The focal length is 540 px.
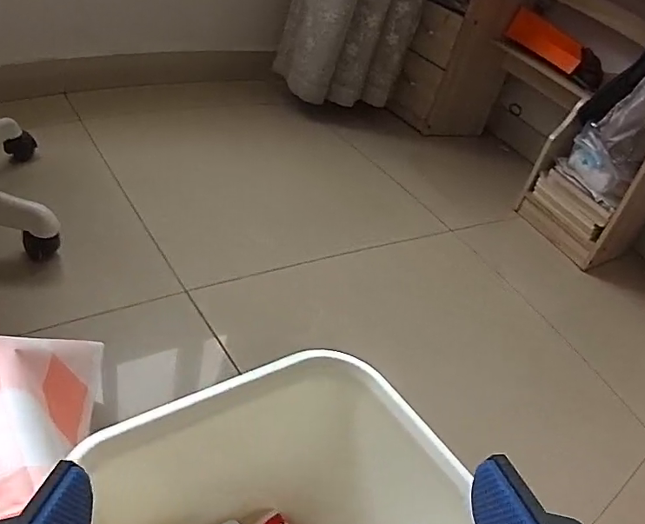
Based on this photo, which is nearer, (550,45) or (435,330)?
(435,330)

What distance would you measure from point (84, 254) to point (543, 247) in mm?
980

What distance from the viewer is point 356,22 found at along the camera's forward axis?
48.63 inches

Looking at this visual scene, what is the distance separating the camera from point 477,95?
1519 mm

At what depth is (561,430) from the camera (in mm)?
750

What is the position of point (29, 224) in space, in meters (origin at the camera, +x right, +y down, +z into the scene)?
(-0.404, -0.061, 0.668)

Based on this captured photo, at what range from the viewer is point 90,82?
1196 millimetres

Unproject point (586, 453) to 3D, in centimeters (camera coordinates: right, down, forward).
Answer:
(41.7, 28.3, 72.4)

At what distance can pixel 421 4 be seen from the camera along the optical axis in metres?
1.30

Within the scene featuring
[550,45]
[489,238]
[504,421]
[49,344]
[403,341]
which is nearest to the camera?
[49,344]

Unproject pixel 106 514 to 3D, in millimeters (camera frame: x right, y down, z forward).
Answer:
(-135, 157, 289)

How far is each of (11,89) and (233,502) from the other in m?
1.14

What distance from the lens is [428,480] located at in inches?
12.93

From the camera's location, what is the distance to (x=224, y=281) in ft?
2.62

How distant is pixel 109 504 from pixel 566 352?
0.85 metres

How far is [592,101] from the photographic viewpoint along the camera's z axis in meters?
1.09

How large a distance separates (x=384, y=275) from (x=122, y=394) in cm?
49.8

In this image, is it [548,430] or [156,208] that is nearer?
[548,430]

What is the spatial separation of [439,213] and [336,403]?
0.85 meters

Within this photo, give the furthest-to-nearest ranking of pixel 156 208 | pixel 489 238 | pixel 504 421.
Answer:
pixel 489 238 → pixel 156 208 → pixel 504 421

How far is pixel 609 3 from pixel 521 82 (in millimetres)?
445

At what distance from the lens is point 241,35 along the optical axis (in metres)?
1.38
